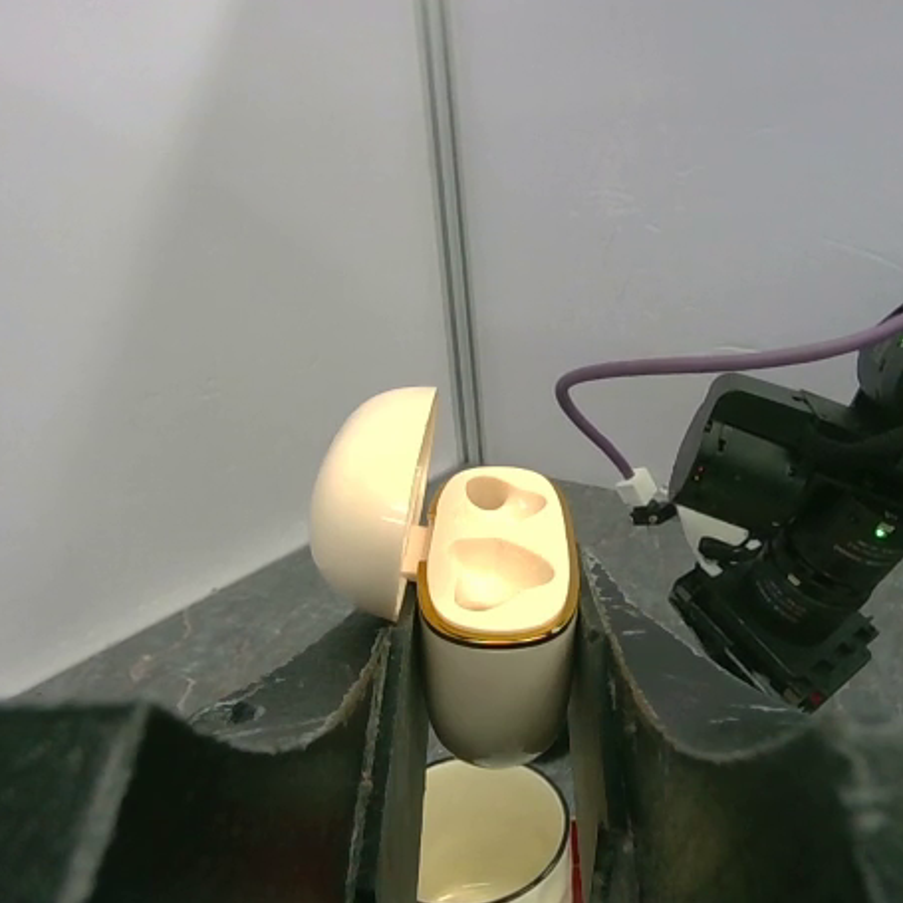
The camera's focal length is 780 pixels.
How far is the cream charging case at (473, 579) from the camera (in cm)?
11.1
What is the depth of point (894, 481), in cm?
35.6
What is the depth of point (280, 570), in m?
0.768
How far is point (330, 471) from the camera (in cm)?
10.1
